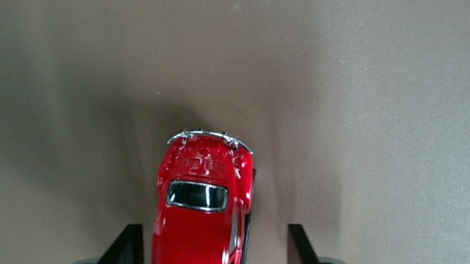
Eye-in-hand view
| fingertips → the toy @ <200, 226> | 0.047 metres. |
